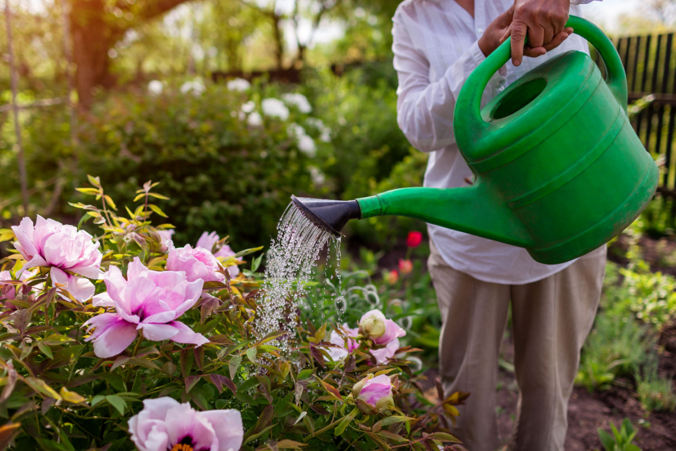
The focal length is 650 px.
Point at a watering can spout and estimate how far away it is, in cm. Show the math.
Pixel: (427, 210)
Edges: (293, 202), (524, 228)
Size in the image = sqrt((524 - 293)^2 + (228 - 202)^2) = 232 px
Physical size: about 35.2 cm
Distance = focal length * physical size / size in the image = 650 * 35.2 / 232 = 98.6 cm
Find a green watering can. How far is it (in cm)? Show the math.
Pixel: (532, 159)
Edges: (334, 233), (629, 124)
Size in the image = sqrt((629 - 334)^2 + (233 - 124)^2) = 314 px
Physical size: about 47.2 cm
Distance = focal length * physical size / size in the image = 650 * 47.2 / 314 = 97.7 cm
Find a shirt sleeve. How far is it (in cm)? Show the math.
Pixel: (430, 94)
Edges: (397, 14), (436, 149)
Size in the image = sqrt((436 - 397)^2 + (149 - 14)^2) = 141 px
Physical size: about 26.5 cm
Distance = focal length * physical size / size in the image = 650 * 26.5 / 141 = 122.2 cm
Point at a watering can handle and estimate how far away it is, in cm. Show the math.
Pixel: (504, 54)
Edges: (458, 97), (616, 51)
Size in the image = sqrt((616 - 458)^2 + (97 - 51)^2) = 165 px
Physical size: about 25.1 cm
Distance = focal length * physical size / size in the image = 650 * 25.1 / 165 = 98.9 cm
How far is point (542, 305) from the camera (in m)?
1.329
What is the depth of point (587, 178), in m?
0.967
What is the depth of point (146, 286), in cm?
79.5
